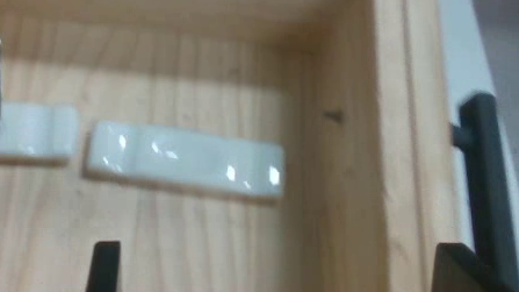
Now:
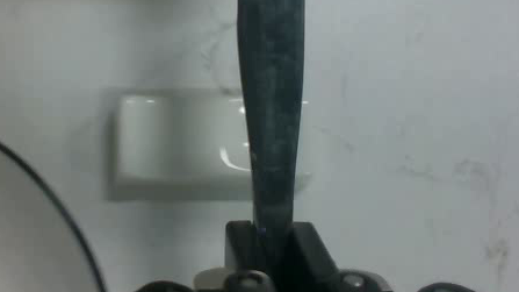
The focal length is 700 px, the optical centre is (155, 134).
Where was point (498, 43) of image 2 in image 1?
out of view
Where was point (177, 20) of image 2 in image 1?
out of view
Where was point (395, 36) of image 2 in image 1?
out of view
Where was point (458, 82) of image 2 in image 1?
out of view
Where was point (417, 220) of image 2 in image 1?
out of view
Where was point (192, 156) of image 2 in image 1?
out of view
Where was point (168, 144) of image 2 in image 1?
out of view
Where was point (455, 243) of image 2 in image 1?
out of view
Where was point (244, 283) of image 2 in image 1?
on the gripper
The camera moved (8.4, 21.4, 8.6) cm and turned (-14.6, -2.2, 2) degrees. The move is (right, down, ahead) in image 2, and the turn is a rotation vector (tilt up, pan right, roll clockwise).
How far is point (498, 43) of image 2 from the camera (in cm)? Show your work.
Same point in image 1: out of view, so can't triangulate
Depth ≈ 29.2 cm
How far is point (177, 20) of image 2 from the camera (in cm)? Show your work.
Same point in image 1: out of view, so can't triangulate
Depth ≈ 28.9 cm
